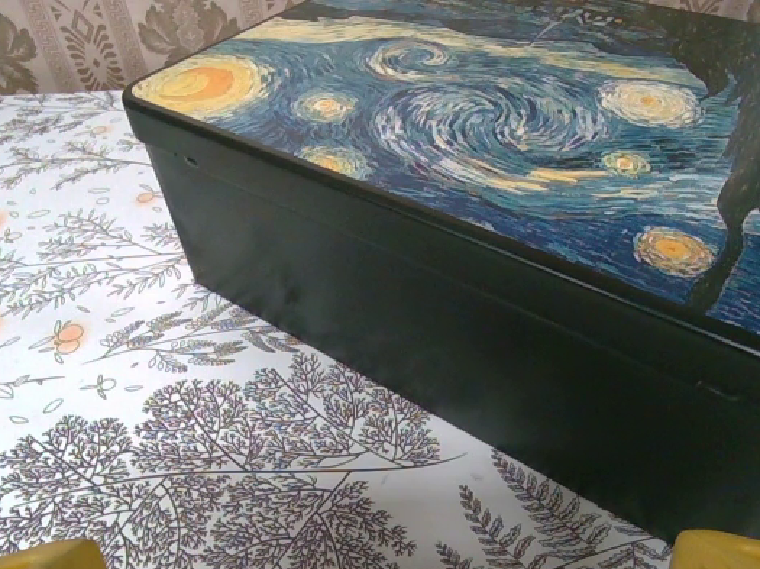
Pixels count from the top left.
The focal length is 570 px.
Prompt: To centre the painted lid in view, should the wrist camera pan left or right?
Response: Right.

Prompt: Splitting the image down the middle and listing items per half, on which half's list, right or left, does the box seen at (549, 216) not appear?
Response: Left.

